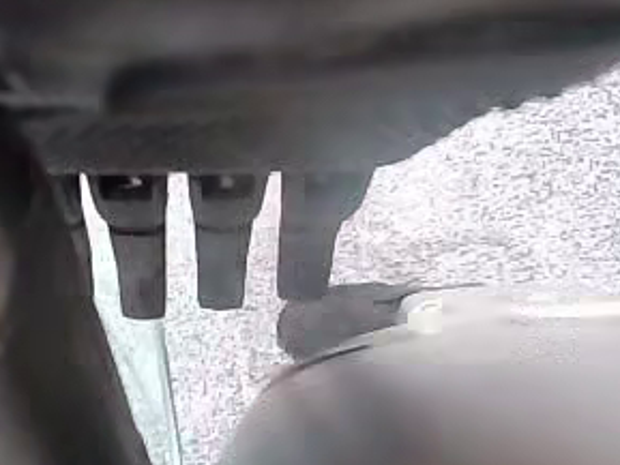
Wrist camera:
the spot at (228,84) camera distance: 66 millimeters.
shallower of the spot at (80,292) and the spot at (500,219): The spot at (80,292).
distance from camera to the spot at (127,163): 79 millimeters.
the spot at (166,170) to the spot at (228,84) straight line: 20 millimeters.
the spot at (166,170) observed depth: 83 millimeters.
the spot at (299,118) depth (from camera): 74 millimeters.
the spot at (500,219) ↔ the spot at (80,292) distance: 610 millimeters.
